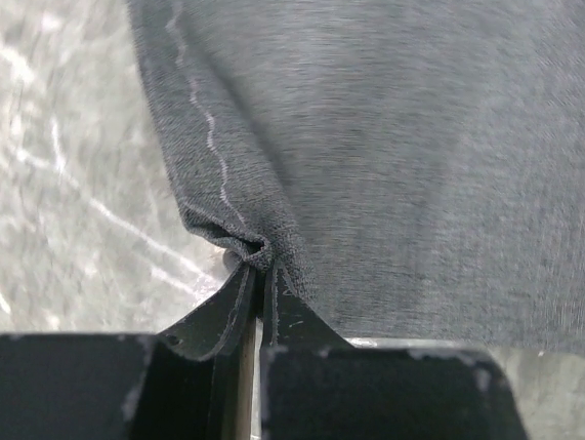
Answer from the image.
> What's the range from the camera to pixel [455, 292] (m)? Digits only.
0.212
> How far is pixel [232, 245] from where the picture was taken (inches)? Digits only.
6.3
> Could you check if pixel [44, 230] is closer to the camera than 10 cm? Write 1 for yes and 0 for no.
0
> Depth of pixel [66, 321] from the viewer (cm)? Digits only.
21.6
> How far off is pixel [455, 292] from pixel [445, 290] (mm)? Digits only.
6
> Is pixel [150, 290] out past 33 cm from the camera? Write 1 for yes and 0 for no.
0
